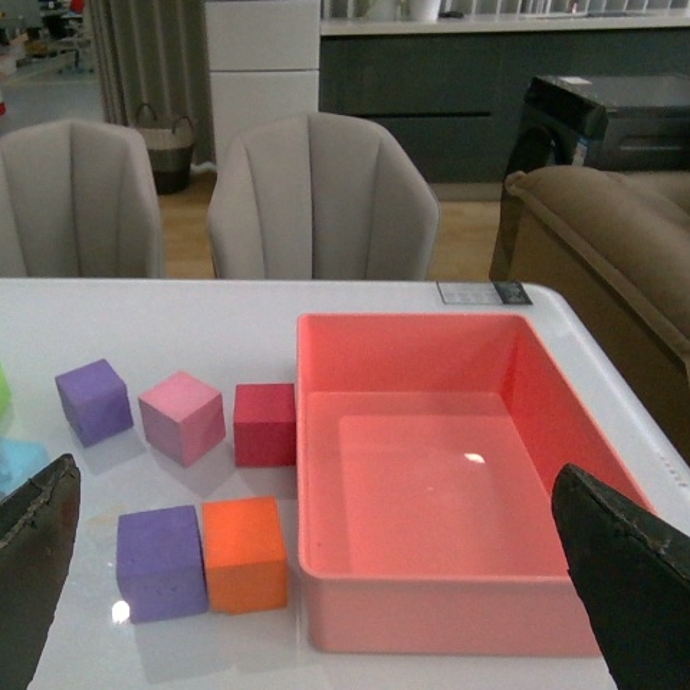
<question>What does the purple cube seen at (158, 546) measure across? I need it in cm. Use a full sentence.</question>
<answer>The real-world width of the purple cube seen at (158, 546) is close to 6.1 centimetres.</answer>
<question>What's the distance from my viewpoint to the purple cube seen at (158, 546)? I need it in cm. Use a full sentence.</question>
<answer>In camera coordinates, the purple cube seen at (158, 546) has a depth of 42.8 centimetres.</answer>
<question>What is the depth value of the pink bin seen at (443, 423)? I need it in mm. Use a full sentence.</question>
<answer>The pink bin seen at (443, 423) has a depth from the camera of 629 millimetres.</answer>
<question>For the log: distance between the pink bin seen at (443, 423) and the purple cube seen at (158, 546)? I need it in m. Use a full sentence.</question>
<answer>The pink bin seen at (443, 423) and the purple cube seen at (158, 546) sit about 0.347 metres from each other.</answer>
